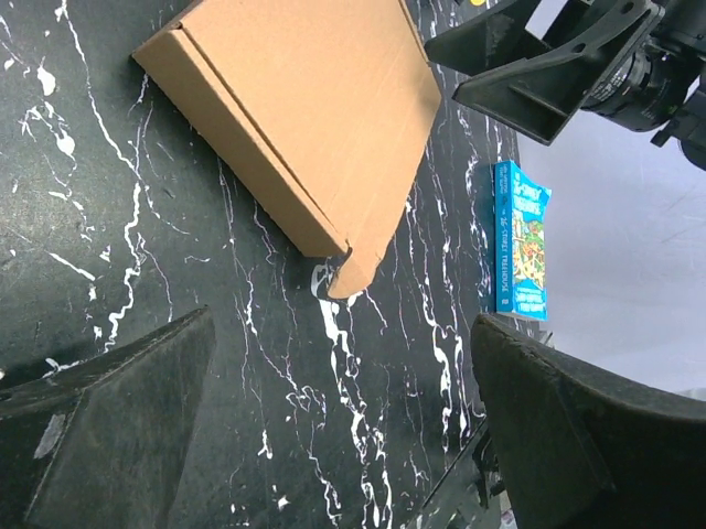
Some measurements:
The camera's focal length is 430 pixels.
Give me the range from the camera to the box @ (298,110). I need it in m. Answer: Close to 0.212 meters.
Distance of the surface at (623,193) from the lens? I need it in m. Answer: Estimated at 0.656 meters.
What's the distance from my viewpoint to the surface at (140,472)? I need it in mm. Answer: Looks like 96 millimeters.
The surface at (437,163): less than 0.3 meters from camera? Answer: no
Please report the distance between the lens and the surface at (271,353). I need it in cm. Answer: I'd estimate 22.9 centimeters.
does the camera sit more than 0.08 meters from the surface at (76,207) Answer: yes
